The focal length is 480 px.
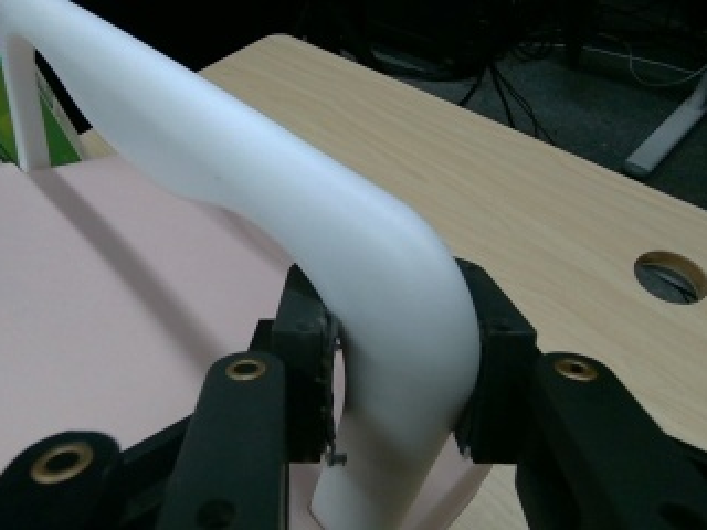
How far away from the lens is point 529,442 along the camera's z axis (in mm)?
75

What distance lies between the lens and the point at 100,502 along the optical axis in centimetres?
5.2

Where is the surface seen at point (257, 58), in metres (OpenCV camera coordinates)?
(-0.122, -0.262, 0.604)

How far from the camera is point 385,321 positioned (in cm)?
7.6

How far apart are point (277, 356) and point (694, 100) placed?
1757 mm

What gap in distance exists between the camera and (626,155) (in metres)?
1.369

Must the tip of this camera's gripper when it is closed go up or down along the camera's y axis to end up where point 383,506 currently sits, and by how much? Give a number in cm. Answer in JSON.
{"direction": "down", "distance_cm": 4.1}

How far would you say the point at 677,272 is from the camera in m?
0.379

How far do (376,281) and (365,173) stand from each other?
386 millimetres

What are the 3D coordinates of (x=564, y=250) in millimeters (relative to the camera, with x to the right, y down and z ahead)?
(165, -11, 381)

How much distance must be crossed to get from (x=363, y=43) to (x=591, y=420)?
1.590 m

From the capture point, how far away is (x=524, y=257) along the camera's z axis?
0.379 m

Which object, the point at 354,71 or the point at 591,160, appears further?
the point at 591,160

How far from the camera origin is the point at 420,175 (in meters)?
0.445

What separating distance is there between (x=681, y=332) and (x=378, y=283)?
13.33 inches

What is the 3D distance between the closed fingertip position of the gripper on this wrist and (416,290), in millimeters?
38

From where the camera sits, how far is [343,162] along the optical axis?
464 mm

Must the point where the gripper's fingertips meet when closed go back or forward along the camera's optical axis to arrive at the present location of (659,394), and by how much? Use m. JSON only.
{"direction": "forward", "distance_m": 0.192}

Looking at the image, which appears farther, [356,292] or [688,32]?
[688,32]

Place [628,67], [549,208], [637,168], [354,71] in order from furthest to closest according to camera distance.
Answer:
[628,67]
[637,168]
[354,71]
[549,208]

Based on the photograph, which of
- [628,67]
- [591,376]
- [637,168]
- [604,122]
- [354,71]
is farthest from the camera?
[628,67]

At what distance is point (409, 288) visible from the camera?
7.5 centimetres

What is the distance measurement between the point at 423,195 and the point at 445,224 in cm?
3.9

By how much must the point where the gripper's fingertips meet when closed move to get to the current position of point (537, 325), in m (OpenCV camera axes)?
(0.124, 0.036, 0.227)

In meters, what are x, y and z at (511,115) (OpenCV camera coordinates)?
(0.495, -0.469, 1.518)

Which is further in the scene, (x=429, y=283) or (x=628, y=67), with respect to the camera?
(x=628, y=67)
